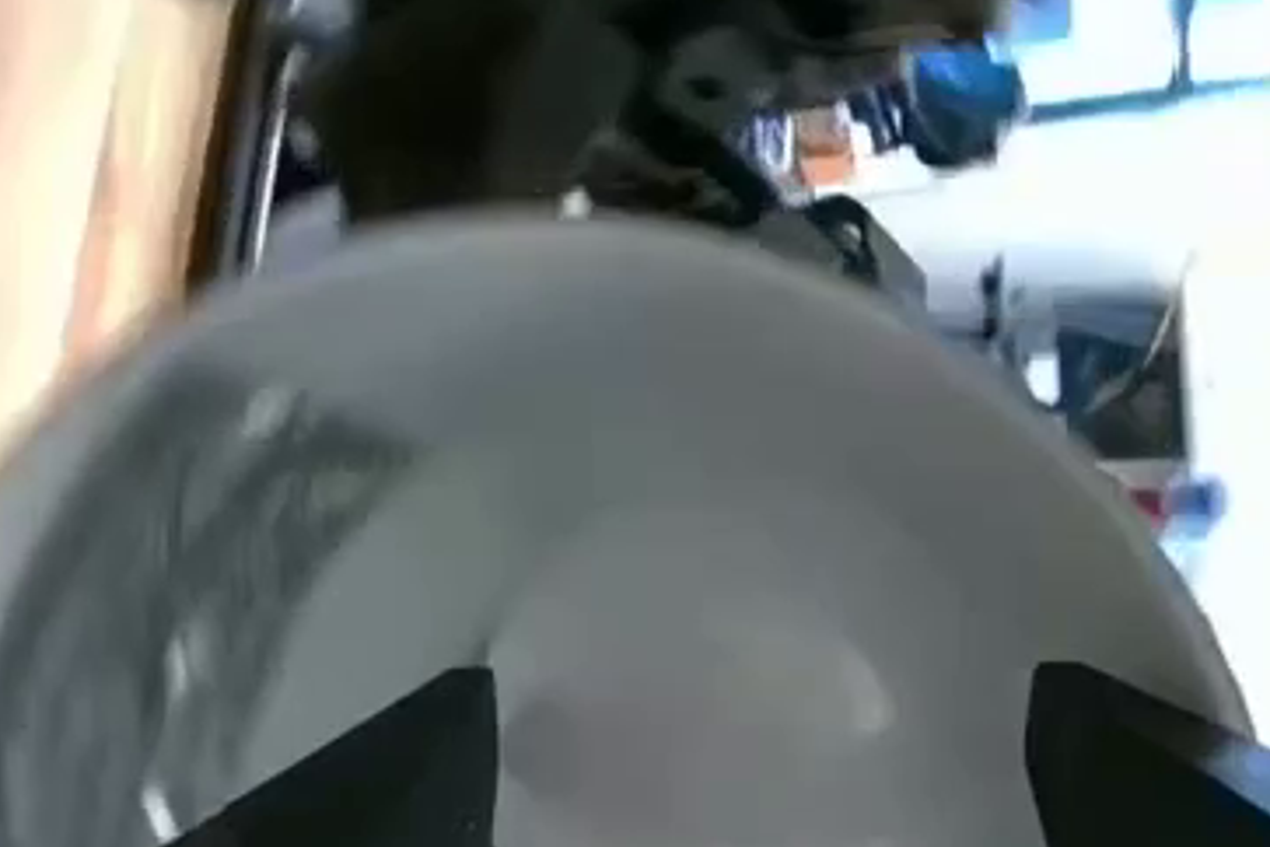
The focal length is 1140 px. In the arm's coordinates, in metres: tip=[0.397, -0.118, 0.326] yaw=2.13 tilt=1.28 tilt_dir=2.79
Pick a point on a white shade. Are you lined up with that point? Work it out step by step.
White shade: pixel (159, 586)
Spot straight below the gripper: (293, 725)
Gap right in the image: about -0.018 m
Gap up in the image: about 0.013 m
Image right, in the arm's axes = (cos(yaw), sin(yaw)) = (cos(2.13), sin(2.13)) = (-0.531, 0.848)
Image up, in the arm's axes = (-sin(yaw), cos(yaw)) = (-0.848, -0.531)
Move = gap right * image right + gap up * image up = -0.018 * (-0.531, 0.848) + 0.013 * (-0.848, -0.531) = (-0.001, -0.022) m
Target = tip + move = (0.397, -0.118) + (-0.001, -0.022) = (0.396, -0.140) m
Length of the move = sqrt((-0.001)^2 + (-0.022)^2) = 0.022 m
Lined up (within 0.02 m)? 0.022 >= 0.02, so no
